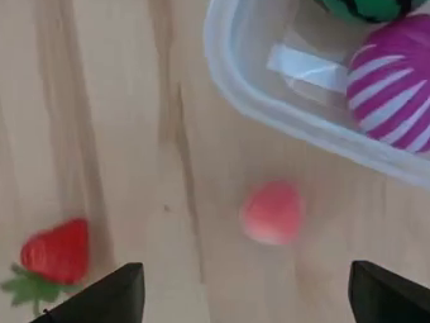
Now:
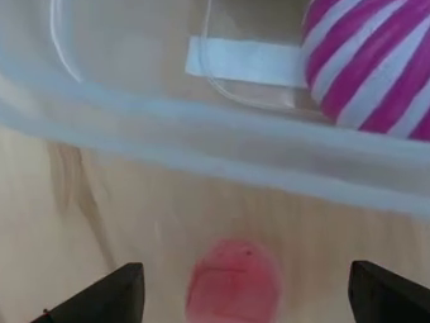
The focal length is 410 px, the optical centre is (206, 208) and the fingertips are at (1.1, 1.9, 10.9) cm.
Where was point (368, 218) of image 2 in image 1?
[359, 169]
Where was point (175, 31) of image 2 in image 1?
[268, 37]
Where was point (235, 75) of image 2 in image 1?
[298, 75]
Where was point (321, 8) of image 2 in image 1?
[363, 59]
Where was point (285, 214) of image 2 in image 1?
[310, 158]
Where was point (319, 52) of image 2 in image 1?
[357, 84]
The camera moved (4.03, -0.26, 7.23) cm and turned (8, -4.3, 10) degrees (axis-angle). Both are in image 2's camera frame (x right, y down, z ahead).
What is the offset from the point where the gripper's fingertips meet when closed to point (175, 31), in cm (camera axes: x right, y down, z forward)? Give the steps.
In image 1: (268, 37)
Lens distortion: small
With the camera's turn undone = (268, 37) rotated by (-8, 4.3, -10) degrees = (271, 89)
Disparity in x = 271 - 175 = 96 px
Pixels from centre = 271 - 206 = 65 px
Depth = (focal length × move right - pixels from centre × move ahead) / disparity = (410 × 4.03 - 65 × 7.23) / 96 = (1652.3 - 469.95) / 96 = 1182.35 / 96 = 12.3 cm
Right of the camera = (x - centre x) × depth / focal length = (175 - 206) × 12.3 / 410 = -0.9 cm
Down from the camera = (y - centre y) × depth / focal length = (31 - 208) × 12.3 / 410 = -5.3 cm
From the fingertips = (right, down, depth) - fingertips = (-0.9, -5.3, 12.3) - (1.1, 1.9, 10.9) = (-2.0, -7.2, 1.4) cm
Between the fingers? no
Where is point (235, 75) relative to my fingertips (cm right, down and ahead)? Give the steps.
In image 1: (298, 75)
Lens distortion: small
With the camera's turn undone = (298, 75) rotated by (-8, 4.3, -10) degrees = (307, 118)
Disparity in x = 307 - 235 = 72 px
Pixels from centre = 307 - 206 = 101 px
Depth = (focal length × move right - pixels from centre × move ahead) / disparity = (410 × 4.03 - 101 × 7.23) / 72 = (1652.3 - 730.23) / 72 = 922.07 / 72 = 12.8 cm
Right of the camera = (x - centre x) × depth / focal length = (235 - 206) × 12.8 / 410 = 0.9 cm
Down from the camera = (y - centre y) × depth / focal length = (75 - 208) × 12.8 / 410 = -4.2 cm
From the fingertips = (right, down, depth) - fingertips = (0.9, -4.2, 12.8) - (1.1, 1.9, 10.9) = (-0.2, -6.1, 1.9) cm
Between the fingers? no
